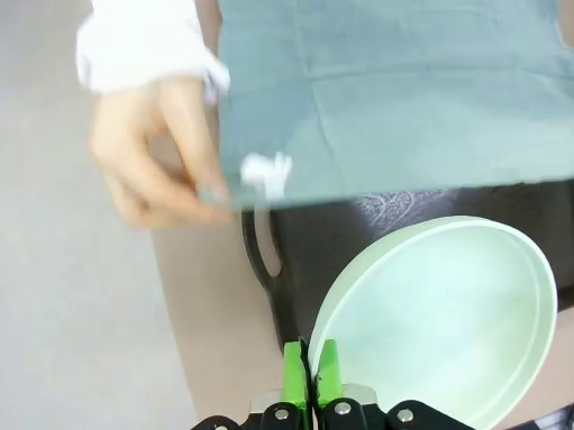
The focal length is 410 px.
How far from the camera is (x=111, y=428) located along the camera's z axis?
1.35m

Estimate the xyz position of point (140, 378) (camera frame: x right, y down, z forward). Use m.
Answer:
(-0.531, 0.594, 1.335)

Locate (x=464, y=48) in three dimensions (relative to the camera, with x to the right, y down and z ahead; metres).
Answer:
(0.190, -0.179, 0.385)

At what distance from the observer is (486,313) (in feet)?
0.53

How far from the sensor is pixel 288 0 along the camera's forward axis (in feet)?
1.31

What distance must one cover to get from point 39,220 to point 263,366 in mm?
1272

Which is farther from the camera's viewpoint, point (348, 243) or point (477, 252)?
point (348, 243)

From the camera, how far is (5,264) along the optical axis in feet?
4.38

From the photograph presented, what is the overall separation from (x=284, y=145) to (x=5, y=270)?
149.2 centimetres

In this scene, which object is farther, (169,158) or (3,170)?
(3,170)

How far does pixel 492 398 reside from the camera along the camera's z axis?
0.527ft

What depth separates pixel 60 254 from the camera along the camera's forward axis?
1.32 metres

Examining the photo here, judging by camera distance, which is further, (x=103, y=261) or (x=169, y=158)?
(x=103, y=261)

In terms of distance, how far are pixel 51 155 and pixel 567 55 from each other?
151.5cm

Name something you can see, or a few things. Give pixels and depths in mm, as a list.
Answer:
- green bowl [439,311]: 162 mm

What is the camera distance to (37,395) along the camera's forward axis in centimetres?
136.0

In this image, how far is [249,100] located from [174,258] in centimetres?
18.1

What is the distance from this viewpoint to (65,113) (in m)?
1.30
